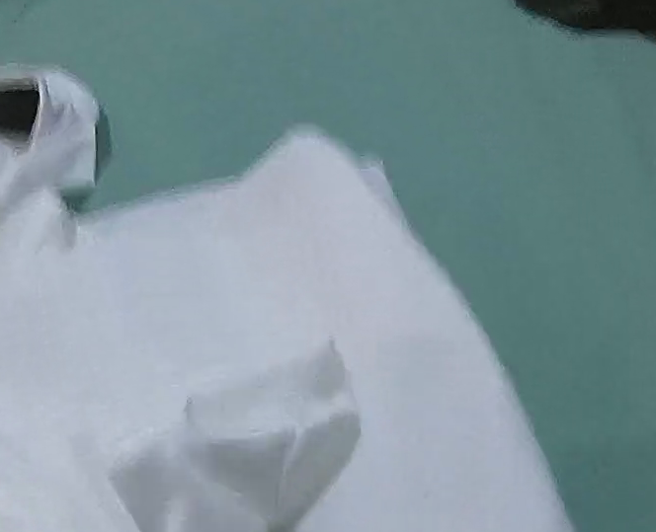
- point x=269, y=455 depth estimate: 132 mm
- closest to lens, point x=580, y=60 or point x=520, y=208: point x=520, y=208
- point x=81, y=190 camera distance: 271 mm
